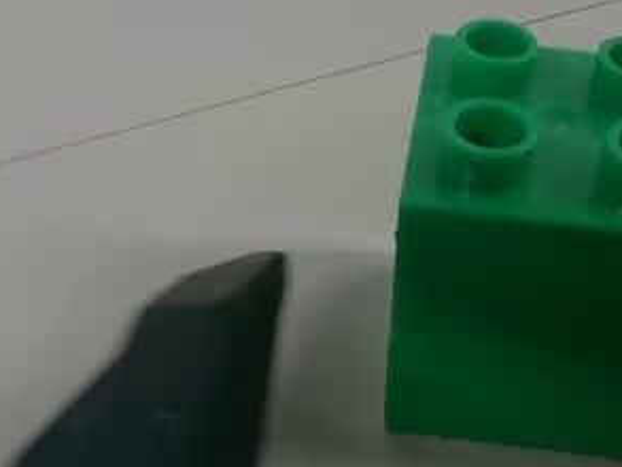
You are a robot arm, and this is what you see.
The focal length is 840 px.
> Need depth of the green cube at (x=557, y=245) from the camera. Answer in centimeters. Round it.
Roughly 8cm
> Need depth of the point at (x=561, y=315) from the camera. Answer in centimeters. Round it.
Roughly 9cm
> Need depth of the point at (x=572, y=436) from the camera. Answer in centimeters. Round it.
Roughly 10cm
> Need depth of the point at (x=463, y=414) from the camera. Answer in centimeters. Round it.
Roughly 10cm
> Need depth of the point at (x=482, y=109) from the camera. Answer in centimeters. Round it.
Roughly 9cm
